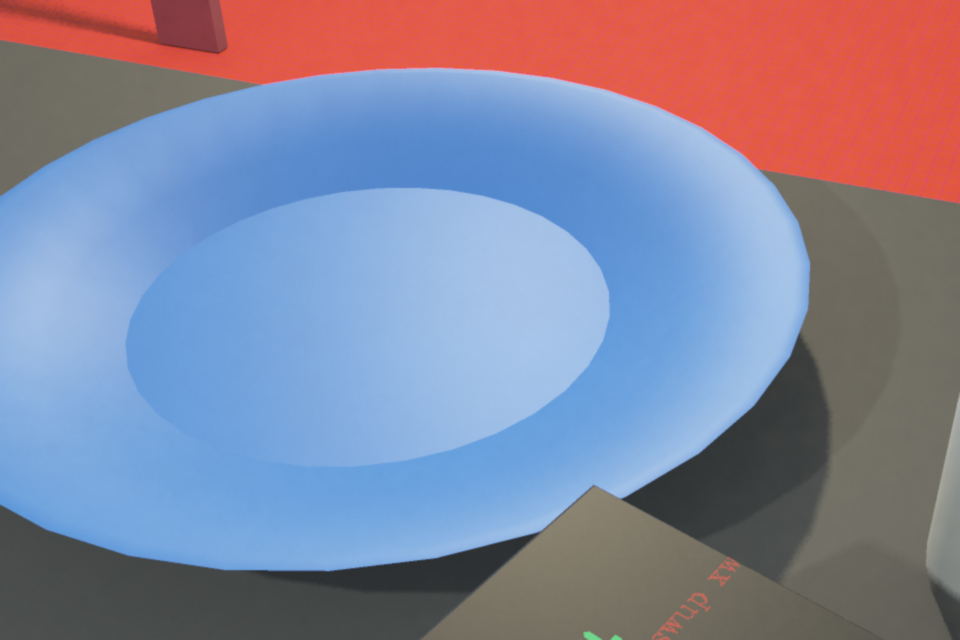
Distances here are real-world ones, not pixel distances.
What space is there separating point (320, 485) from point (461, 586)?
0.031 m

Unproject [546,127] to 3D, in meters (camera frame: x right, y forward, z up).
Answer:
(0.017, 0.318, 0.050)

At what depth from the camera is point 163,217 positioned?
0.988 ft

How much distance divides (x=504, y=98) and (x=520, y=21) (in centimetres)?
234.6

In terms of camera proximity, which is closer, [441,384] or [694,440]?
[694,440]

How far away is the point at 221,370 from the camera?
25.7cm

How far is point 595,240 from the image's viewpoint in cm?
28.8

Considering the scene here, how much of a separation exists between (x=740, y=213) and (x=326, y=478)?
0.111 m

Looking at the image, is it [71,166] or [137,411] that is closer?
[137,411]

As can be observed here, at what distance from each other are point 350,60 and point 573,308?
7.517 feet

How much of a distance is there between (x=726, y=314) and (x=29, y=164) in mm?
207

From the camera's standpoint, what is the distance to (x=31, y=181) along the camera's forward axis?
298 millimetres

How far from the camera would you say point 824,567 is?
20.9cm

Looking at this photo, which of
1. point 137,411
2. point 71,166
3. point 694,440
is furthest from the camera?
point 71,166

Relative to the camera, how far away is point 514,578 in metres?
0.157

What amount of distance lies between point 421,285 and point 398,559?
100mm

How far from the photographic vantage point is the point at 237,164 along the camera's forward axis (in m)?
0.317

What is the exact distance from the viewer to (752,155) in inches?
81.42

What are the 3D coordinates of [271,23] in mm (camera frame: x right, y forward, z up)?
(-450, 2669, 639)

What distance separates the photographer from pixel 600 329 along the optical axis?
26.1cm

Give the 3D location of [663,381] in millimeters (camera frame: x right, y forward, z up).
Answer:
(34, 232, -12)

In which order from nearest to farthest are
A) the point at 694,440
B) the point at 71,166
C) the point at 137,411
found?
the point at 694,440
the point at 137,411
the point at 71,166
